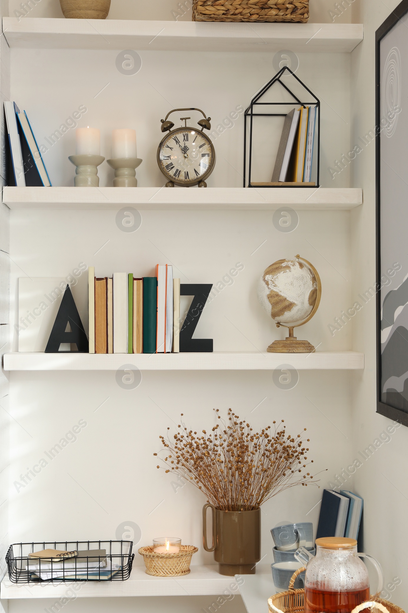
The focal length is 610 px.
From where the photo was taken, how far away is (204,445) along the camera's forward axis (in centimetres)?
187

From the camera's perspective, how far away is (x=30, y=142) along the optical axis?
71.5 inches

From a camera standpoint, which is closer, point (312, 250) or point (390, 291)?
point (390, 291)

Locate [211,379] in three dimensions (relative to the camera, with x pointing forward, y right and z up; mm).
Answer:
(1965, 25, -236)

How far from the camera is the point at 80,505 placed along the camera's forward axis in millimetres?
1930

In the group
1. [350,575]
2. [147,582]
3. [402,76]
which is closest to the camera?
[350,575]

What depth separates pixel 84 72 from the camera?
1.94 m

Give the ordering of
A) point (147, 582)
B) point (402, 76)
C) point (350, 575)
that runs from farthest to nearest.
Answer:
point (147, 582) → point (402, 76) → point (350, 575)

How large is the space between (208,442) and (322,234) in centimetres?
76

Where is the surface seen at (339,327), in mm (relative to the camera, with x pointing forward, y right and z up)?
(1974, 441, -68)

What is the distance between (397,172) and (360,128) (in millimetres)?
433

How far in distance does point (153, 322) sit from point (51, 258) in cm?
41

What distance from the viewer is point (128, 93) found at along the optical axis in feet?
6.40

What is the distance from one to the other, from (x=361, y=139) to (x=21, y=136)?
1.03 metres

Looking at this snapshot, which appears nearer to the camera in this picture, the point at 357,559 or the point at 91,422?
the point at 357,559

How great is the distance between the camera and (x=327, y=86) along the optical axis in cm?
197

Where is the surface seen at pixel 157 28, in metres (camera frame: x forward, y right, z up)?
(1.80, -0.14, 0.82)

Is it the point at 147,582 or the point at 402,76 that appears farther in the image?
the point at 147,582

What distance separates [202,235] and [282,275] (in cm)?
31

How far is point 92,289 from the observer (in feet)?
5.97

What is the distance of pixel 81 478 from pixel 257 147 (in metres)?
1.20

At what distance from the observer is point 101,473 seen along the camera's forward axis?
194 centimetres

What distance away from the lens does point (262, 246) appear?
6.48 feet
